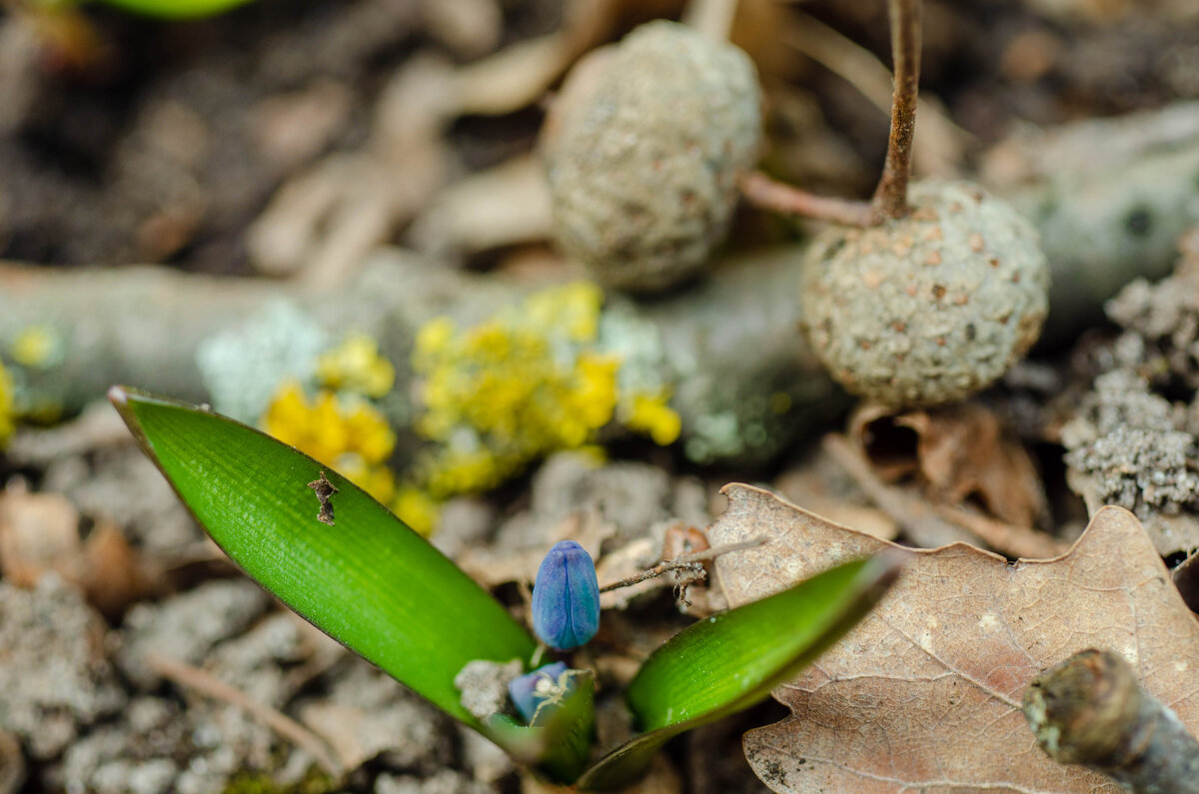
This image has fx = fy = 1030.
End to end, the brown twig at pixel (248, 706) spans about 2 centimetres.
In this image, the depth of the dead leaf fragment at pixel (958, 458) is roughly 8 centimetres.
